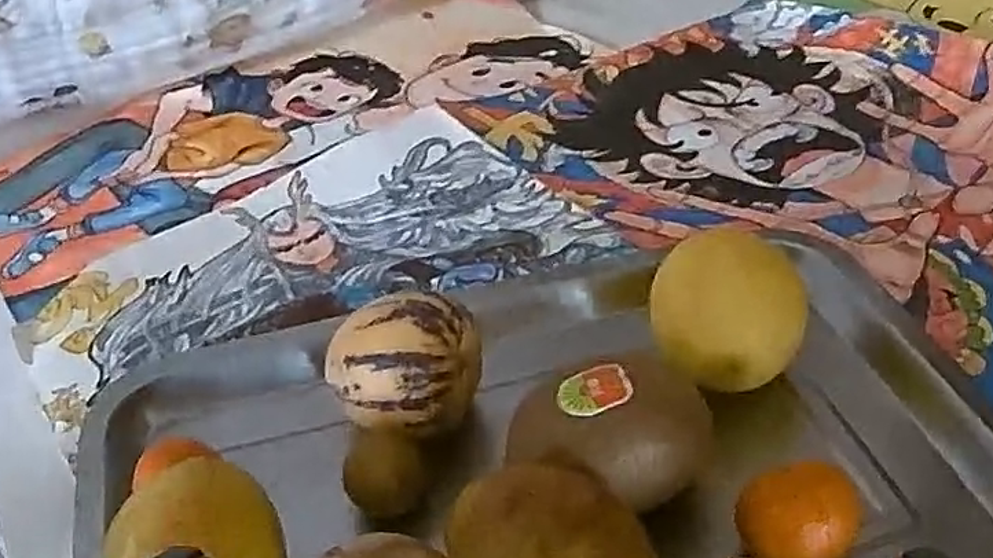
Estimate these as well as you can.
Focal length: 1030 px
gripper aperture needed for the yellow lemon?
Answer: 56 mm
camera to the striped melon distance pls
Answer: 333 mm
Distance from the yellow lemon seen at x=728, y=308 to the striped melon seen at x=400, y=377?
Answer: 113 mm
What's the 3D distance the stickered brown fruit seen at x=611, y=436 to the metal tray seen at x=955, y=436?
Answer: 126 mm
